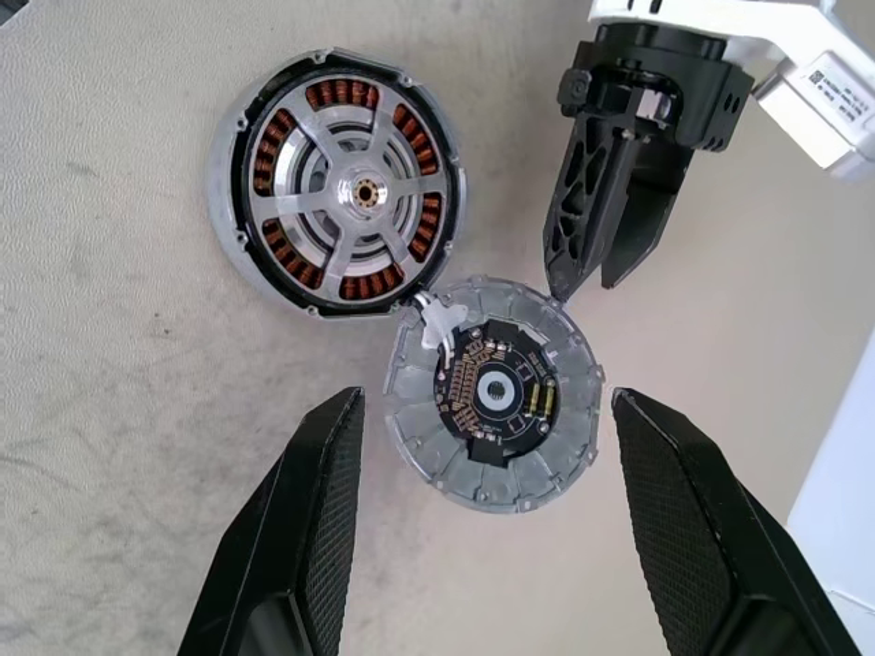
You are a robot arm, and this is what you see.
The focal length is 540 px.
**Would someone who claims the motor housing lies right of the image centre be mistaken?**
Yes.

**Of the two sideways gaps around the motor housing, is the gap to the left border the larger one?**
No.

